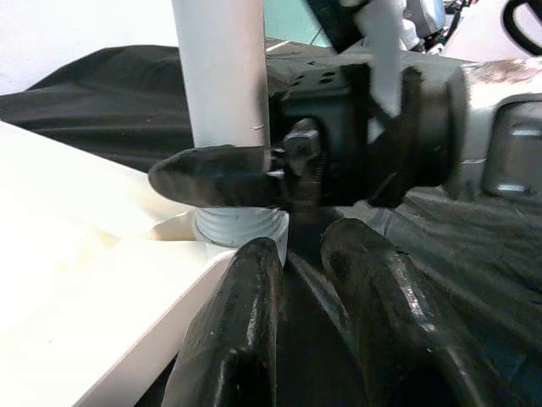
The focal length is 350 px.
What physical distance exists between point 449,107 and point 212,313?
115mm

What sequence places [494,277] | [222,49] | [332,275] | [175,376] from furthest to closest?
[494,277] → [222,49] → [332,275] → [175,376]

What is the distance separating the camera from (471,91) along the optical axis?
12.3cm

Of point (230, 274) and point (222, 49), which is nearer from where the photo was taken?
point (230, 274)

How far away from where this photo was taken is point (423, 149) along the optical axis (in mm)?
129

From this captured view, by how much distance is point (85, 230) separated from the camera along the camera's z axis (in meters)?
0.20

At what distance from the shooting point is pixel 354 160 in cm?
13.0

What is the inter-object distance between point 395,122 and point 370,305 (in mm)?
77

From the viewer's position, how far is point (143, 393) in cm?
12.6

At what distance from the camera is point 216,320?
0.205 feet

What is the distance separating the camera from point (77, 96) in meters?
0.40

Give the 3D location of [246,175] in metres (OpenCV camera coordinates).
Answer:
(-0.011, -0.011, 0.130)

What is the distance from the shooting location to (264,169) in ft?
0.42

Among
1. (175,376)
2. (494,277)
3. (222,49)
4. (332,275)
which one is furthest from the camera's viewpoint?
(494,277)

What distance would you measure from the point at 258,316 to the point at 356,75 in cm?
10.4

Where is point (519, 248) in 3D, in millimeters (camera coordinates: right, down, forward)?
(134, 25, 186)

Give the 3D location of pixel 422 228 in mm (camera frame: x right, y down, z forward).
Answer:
(87, 15, 201)

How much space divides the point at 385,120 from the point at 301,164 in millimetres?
34

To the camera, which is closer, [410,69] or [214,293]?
[214,293]

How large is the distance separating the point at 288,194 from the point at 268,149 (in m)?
0.02

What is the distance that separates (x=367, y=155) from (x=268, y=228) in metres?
0.06

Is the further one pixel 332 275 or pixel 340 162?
pixel 340 162

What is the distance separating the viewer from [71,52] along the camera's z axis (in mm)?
466
